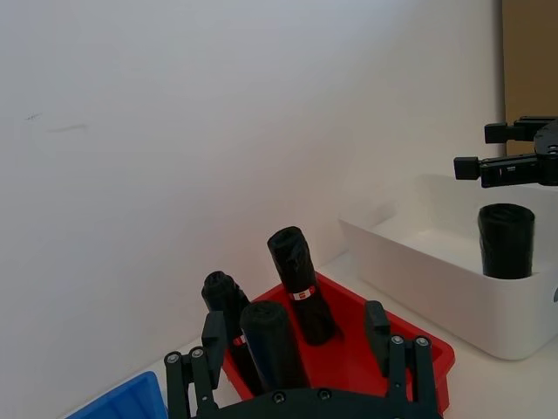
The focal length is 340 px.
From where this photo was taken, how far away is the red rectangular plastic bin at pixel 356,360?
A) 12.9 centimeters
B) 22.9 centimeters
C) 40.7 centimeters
C) 40.7 centimeters
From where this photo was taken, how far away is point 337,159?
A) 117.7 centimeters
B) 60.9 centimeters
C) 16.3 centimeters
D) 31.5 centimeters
B) 60.9 centimeters
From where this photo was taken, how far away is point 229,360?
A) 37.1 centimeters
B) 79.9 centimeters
A) 37.1 centimeters
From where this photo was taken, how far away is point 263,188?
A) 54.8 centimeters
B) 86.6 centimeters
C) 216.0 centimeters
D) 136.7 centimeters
A) 54.8 centimeters
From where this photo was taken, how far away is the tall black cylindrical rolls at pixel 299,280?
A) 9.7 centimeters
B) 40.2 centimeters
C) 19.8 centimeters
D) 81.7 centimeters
B) 40.2 centimeters
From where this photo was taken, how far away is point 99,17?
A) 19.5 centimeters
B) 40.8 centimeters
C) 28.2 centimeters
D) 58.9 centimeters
B) 40.8 centimeters
